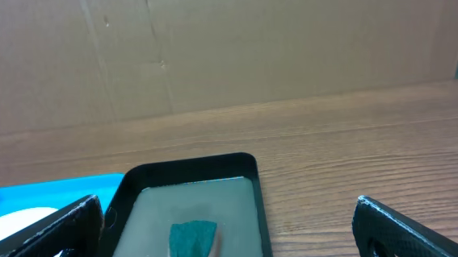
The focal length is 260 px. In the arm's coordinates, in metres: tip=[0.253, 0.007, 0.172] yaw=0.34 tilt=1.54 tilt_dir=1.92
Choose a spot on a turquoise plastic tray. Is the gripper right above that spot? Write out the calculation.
Turquoise plastic tray: at (53, 194)
Where the gripper would land: below the image
Gap right in the image ≈ -0.310 m
Gap up in the image ≈ 0.242 m
Image right, in the arm's axes = (cos(yaw), sin(yaw)) = (cos(0.34), sin(0.34)) = (0.943, 0.333)
Image up, in the arm's axes = (-sin(yaw), cos(yaw)) = (-0.333, 0.943)
Move = gap right · image right + gap up · image up = -0.310 · (0.943, 0.333) + 0.242 · (-0.333, 0.943) = (-0.373, 0.125) m
New position = tip + move = (0.253, 0.007) + (-0.373, 0.125) = (-0.120, 0.132) m
Length of the move = √((-0.373)² + 0.125²) = 0.393 m
Lined up (within 0.02 m)? 0.393 ≥ 0.02, so no
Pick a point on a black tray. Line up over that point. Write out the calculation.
Black tray: at (233, 165)
Where the gripper would land: below the image
Gap right in the image ≈ -0.017 m
Gap up in the image ≈ 0.236 m
Image right, in the arm's axes = (cos(yaw), sin(yaw)) = (cos(0.34), sin(0.34)) = (0.943, 0.333)
Image up, in the arm's axes = (-sin(yaw), cos(yaw)) = (-0.333, 0.943)
Move = gap right · image right + gap up · image up = -0.017 · (0.943, 0.333) + 0.236 · (-0.333, 0.943) = (-0.095, 0.217) m
New position = tip + move = (0.253, 0.007) + (-0.095, 0.217) = (0.158, 0.224) m
Length of the move = √((-0.095)² + 0.217²) = 0.237 m
Lined up to begin with (within 0.02 m)? 0.237 ≥ 0.02, so no
